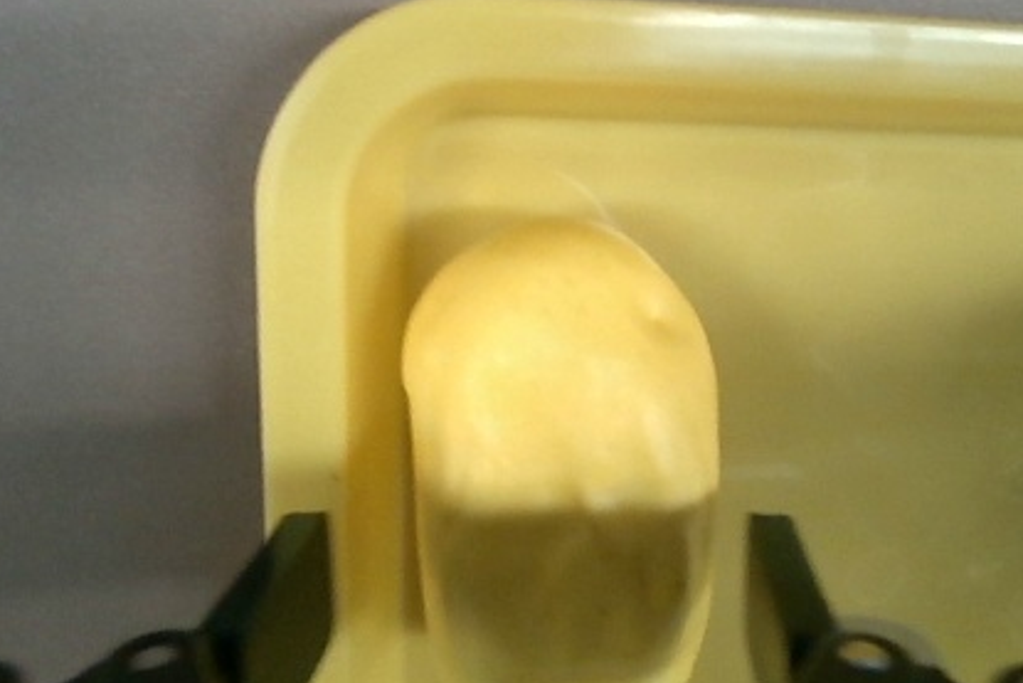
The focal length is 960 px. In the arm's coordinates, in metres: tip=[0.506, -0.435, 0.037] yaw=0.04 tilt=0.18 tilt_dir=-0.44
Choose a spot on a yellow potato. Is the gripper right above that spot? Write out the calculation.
Yellow potato: pixel (563, 472)
Where the gripper would land: (539, 596)
Offset right in the image: about 0.003 m
Offset up in the image: about 0.029 m
Image right, in the arm's axes = (cos(yaw), sin(yaw)) = (cos(0.04), sin(0.04)) = (0.999, 0.040)
Image up, in the arm's axes = (-sin(yaw), cos(yaw)) = (-0.040, 0.999)
Move = offset right * image right + offset up * image up = 0.003 * (0.999, 0.040) + 0.029 * (-0.040, 0.999) = (0.002, 0.029) m
Target = tip + move = (0.506, -0.435) + (0.002, 0.029) = (0.508, -0.406) m
Distance to move = sqrt(0.002^2 + 0.029^2) = 0.029 m
Lined up (within 0.02 m)? 0.029 >= 0.02, so no
